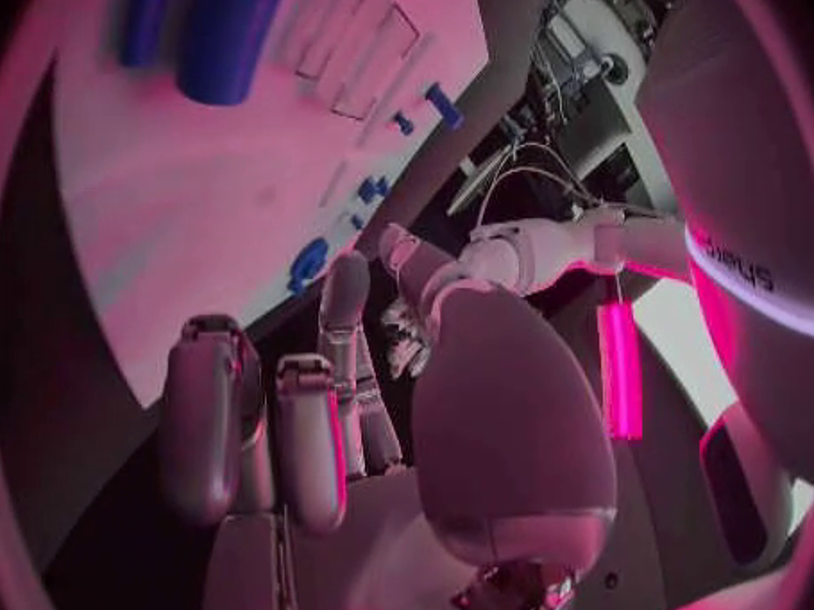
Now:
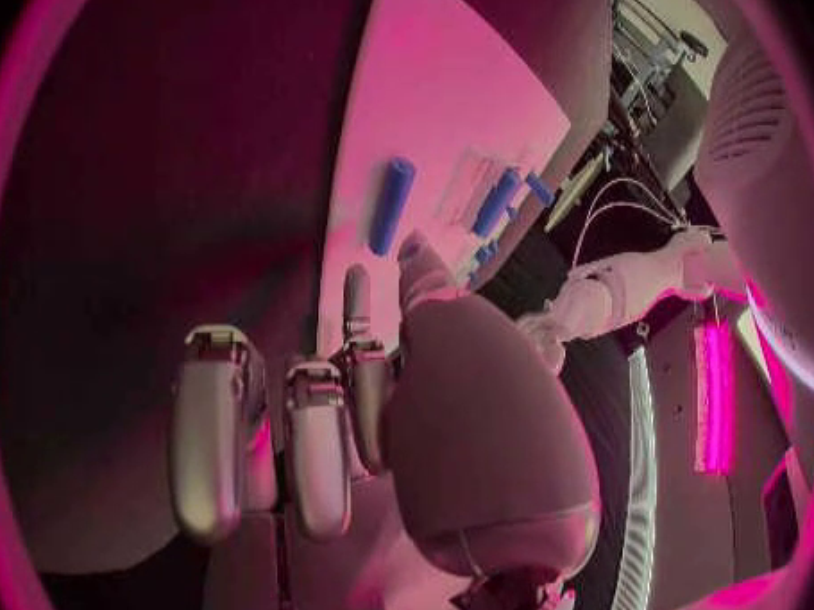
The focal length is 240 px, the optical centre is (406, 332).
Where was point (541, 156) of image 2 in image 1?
[450, 78]
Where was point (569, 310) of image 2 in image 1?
[471, 269]
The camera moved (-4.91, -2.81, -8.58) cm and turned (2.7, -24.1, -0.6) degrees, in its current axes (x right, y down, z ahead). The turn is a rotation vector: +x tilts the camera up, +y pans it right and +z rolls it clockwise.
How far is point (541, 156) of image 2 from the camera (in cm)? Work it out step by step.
In image 1: (450, 78)
Lens distortion: too large to triangulate
Depth by eye ≈ 27.6 cm
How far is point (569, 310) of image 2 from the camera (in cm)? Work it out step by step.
In image 1: (471, 269)
Lens distortion: too large to triangulate
Depth by eye ≈ 35.8 cm
